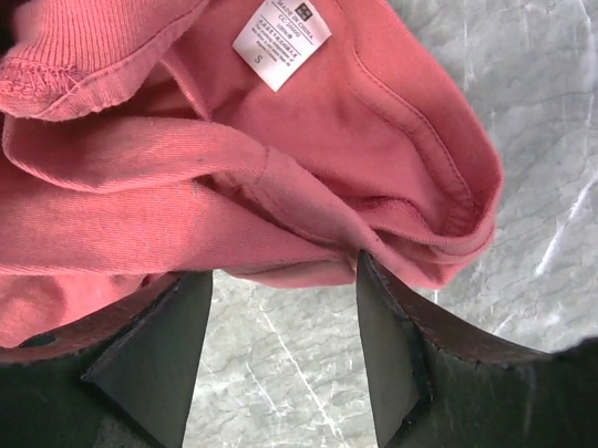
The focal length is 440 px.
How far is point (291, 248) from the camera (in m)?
0.138
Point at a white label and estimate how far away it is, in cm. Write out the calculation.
Position in the image: (287, 30)
Opposite edges: (251, 65), (311, 3)
Apparent span = √((311 - 251)² + (65 - 3)²) = 86 px
True span ≈ 3.2 cm
Depth = focal length · true span / apparent span = 440 · 3.2 / 86 = 16.4 cm
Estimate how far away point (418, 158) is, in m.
0.171
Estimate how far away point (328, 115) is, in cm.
16.9
